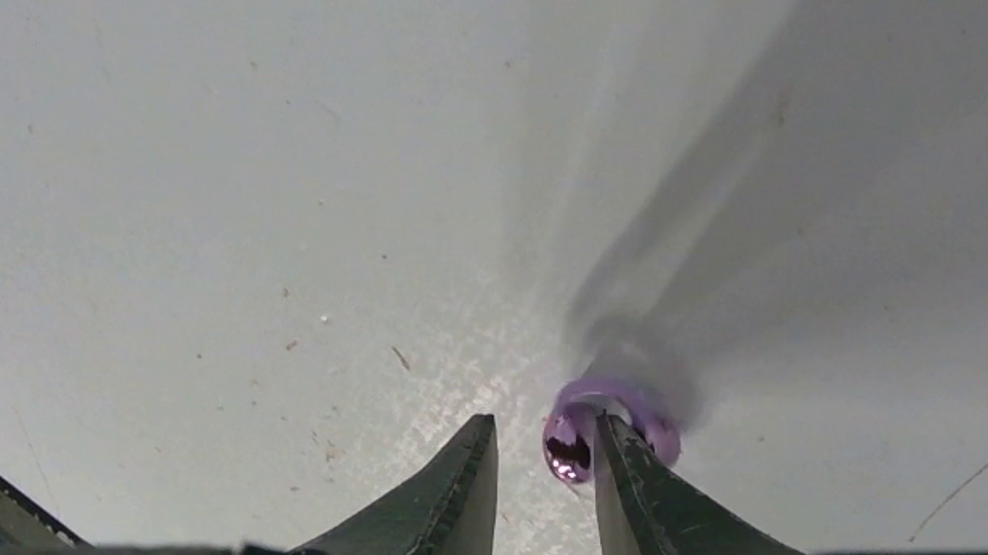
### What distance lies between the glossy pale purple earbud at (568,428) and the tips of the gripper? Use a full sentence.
Distance from the claw tips to the glossy pale purple earbud at (568,428) is estimated at 1.2 cm.

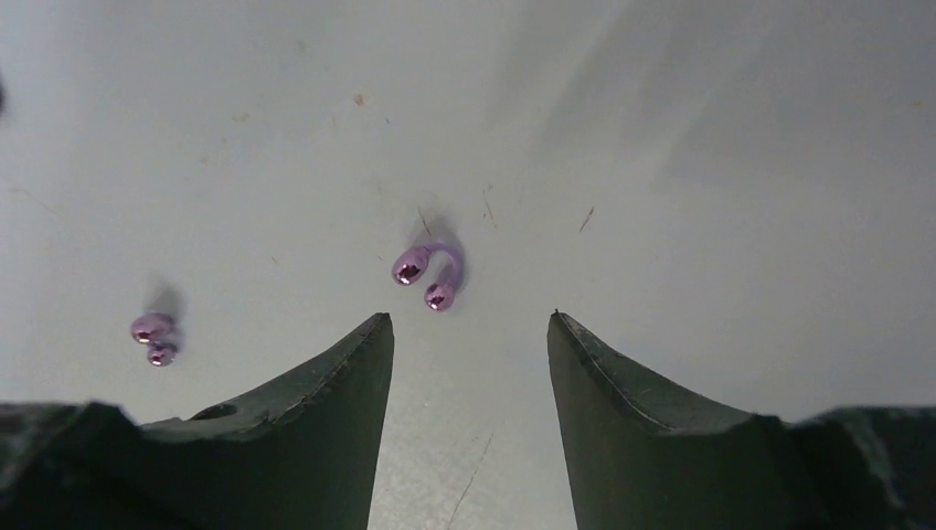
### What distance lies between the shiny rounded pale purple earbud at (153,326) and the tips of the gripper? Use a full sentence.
Distance from the claw tips to the shiny rounded pale purple earbud at (153,326) is estimated at 19.0 cm.

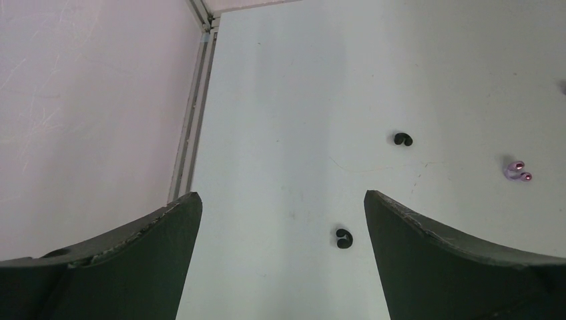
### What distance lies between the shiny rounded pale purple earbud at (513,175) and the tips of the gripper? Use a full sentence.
Distance from the claw tips to the shiny rounded pale purple earbud at (513,175) is estimated at 39.1 cm.

